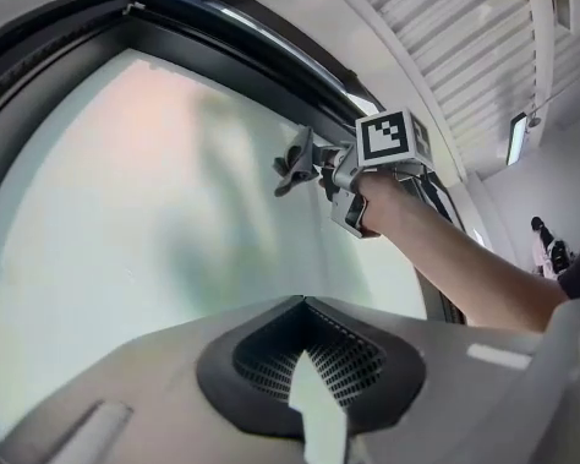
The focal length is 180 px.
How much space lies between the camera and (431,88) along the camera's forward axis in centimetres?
116.1

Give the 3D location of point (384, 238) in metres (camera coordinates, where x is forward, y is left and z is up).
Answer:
(0.448, -0.245, -0.021)

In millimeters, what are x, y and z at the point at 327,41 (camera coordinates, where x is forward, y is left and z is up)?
(730, -210, 1117)

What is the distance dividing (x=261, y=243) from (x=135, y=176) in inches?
6.37

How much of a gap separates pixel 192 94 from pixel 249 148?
0.134 meters

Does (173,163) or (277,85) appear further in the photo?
(277,85)

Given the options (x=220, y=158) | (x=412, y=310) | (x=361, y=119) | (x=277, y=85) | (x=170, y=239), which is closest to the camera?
(x=170, y=239)

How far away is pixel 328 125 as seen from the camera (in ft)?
1.261

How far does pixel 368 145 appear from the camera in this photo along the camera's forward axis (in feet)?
0.621

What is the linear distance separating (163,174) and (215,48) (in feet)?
0.779

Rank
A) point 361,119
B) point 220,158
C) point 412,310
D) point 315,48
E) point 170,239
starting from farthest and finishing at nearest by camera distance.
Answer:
point 315,48, point 412,310, point 220,158, point 361,119, point 170,239

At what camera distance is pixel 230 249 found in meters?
0.204

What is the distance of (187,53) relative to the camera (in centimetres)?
20.4

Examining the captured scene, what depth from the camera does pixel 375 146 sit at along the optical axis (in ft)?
0.607

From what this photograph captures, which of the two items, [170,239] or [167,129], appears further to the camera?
[167,129]

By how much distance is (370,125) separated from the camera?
7.30 inches

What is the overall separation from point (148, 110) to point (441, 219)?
0.394 meters

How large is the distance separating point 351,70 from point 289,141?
1133mm

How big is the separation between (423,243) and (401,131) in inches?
5.05

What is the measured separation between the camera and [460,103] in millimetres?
1238

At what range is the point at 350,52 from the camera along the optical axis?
0.789m

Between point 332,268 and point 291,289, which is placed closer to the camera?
point 291,289

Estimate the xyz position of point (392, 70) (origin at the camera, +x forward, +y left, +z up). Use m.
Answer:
(0.884, -0.719, 1.115)
